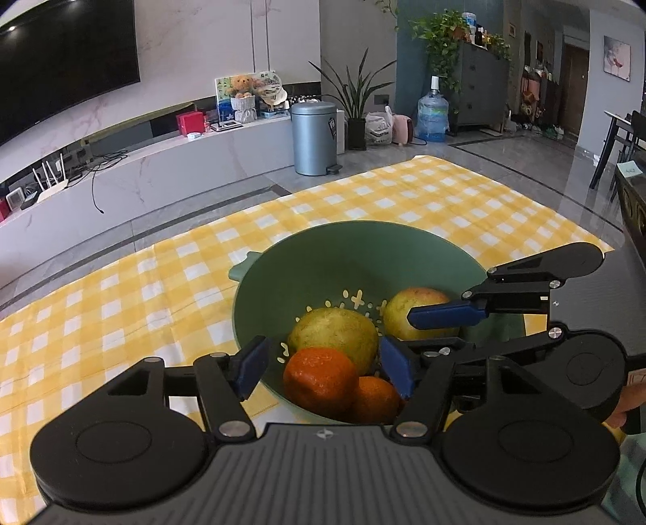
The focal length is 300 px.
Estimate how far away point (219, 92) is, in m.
1.45
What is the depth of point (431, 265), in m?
0.27
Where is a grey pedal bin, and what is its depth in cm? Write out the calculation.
Pixel: (314, 137)
Opposite edges: (292, 139), (338, 136)
Apparent span = √((338 - 292)² + (139 - 136)²) = 46 px
True span ≈ 24.7 cm
Depth = focal length × true span / apparent span = 300 × 24.7 / 46 = 161.1 cm
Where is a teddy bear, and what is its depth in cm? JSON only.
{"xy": [242, 87], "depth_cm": 147.2}
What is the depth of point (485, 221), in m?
0.43
